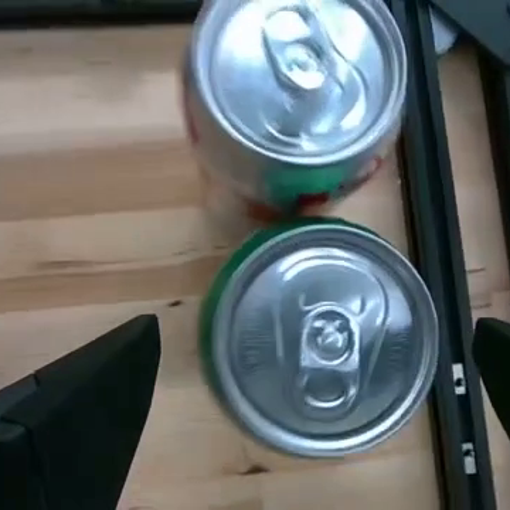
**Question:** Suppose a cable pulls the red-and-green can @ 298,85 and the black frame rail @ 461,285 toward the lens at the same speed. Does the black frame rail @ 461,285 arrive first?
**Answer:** no

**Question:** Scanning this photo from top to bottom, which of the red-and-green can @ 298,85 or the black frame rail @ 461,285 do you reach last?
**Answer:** the black frame rail

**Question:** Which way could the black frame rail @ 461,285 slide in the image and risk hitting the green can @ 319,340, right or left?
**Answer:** left

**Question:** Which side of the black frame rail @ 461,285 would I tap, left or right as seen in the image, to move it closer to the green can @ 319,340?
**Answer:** right

